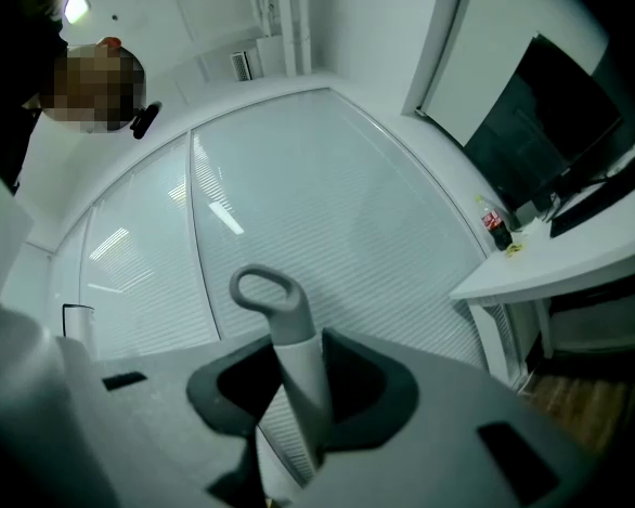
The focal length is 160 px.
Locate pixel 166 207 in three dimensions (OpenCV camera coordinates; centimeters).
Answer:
(-76.2, -23.4, 62.3)

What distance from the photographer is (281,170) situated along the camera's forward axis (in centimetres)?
69.2

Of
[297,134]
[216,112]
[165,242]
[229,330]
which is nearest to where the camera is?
[229,330]

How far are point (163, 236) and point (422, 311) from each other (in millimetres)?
1132

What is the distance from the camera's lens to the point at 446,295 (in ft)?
1.792

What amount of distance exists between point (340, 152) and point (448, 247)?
0.669 meters

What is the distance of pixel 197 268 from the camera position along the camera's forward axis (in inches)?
21.23

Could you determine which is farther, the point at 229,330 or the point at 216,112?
the point at 216,112

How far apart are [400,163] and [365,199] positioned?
0.339m

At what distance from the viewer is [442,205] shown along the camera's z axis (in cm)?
66.4

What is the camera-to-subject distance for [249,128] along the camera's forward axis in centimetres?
80.3

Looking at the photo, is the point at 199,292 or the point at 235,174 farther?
the point at 235,174

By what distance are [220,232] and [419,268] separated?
2.616ft

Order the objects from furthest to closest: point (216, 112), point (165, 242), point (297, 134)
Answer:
point (216, 112) → point (297, 134) → point (165, 242)

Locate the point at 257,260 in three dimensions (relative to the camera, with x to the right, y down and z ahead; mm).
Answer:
(-216, 24, 566)

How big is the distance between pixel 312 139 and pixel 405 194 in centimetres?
55.6

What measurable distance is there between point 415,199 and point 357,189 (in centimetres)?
27.8

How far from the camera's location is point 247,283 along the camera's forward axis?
54.0 centimetres

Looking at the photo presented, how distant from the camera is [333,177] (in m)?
0.687

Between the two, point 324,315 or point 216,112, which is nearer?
point 324,315

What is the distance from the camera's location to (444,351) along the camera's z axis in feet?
1.591

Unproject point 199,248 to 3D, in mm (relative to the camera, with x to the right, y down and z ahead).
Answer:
(-473, -20, 571)

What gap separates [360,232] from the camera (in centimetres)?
61.1
